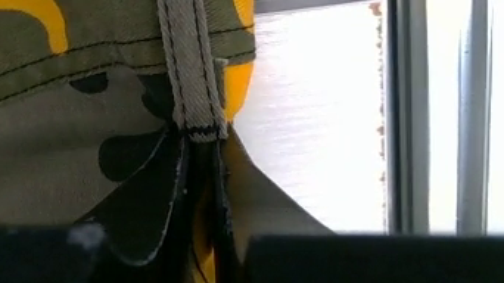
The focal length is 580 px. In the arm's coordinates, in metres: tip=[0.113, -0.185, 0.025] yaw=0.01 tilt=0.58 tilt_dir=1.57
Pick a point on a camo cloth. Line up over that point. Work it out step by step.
Camo cloth: pixel (18, 2)
Where the gripper would land: (201, 106)
Error right in the image ≈ -0.044 m
Error up in the image ≈ 0.034 m
Image right, in the arm's axes = (cos(yaw), sin(yaw)) = (cos(0.01), sin(0.01)) = (1.000, 0.010)
Image up, in the arm's axes = (-sin(yaw), cos(yaw)) = (-0.010, 1.000)
Move = error right · image right + error up · image up = -0.044 · (1.000, 0.010) + 0.034 · (-0.010, 1.000) = (-0.044, 0.034) m
Goal = tip + move = (0.113, -0.185) + (-0.044, 0.034) = (0.069, -0.151) m
Length of the move = √((-0.044)² + 0.034²) = 0.056 m
Already lined up (within 0.02 m)? 0.056 ≥ 0.02, so no
